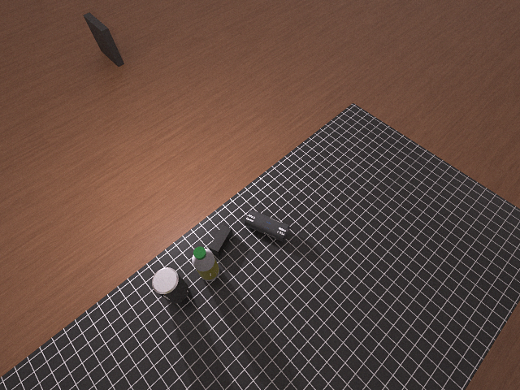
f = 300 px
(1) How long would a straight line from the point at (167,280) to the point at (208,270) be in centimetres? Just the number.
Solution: 10
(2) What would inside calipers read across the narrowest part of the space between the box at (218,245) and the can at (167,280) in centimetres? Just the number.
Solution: 11
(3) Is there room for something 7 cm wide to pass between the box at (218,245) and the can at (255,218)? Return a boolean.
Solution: false
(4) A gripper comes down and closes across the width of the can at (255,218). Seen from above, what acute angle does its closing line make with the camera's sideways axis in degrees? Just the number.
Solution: 64
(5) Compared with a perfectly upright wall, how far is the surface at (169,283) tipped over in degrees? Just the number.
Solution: 89
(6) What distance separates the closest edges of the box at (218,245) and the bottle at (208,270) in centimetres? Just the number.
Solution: 2
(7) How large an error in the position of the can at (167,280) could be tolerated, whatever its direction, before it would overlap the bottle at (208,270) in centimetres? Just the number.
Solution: 4
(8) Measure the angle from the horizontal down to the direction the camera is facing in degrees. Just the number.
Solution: 59
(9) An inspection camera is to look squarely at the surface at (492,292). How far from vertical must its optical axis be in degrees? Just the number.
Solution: 0
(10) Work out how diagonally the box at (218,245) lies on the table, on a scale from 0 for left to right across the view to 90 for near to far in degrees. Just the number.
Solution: 64
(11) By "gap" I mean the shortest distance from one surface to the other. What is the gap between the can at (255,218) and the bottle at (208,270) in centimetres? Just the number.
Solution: 14
